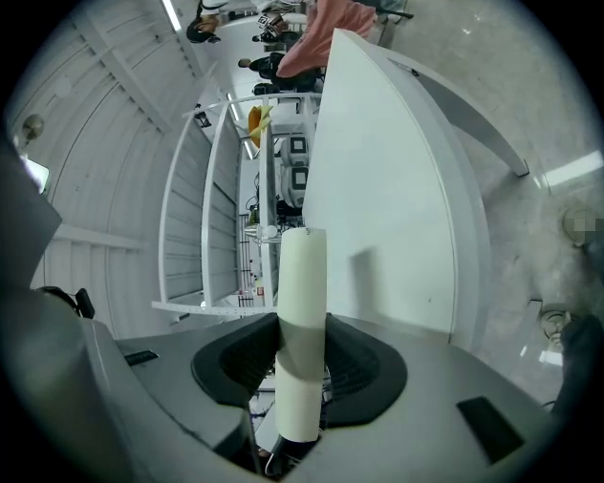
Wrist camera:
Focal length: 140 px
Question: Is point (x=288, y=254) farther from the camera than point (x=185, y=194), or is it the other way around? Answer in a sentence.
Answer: Of point (x=288, y=254) and point (x=185, y=194), the one sitting further away is point (x=185, y=194).

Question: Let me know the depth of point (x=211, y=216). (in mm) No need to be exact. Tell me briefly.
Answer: The photo places point (x=211, y=216) at a depth of 952 millimetres.

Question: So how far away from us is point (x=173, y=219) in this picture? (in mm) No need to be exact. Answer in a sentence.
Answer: The estimated depth of point (x=173, y=219) from the camera is 950 millimetres.

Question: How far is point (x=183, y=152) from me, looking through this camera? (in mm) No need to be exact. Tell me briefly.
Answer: Along the camera's viewing axis, point (x=183, y=152) is 981 millimetres out.

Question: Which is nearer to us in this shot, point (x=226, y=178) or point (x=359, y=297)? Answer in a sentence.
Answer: Of point (x=359, y=297) and point (x=226, y=178), the one nearer the lens is point (x=359, y=297).

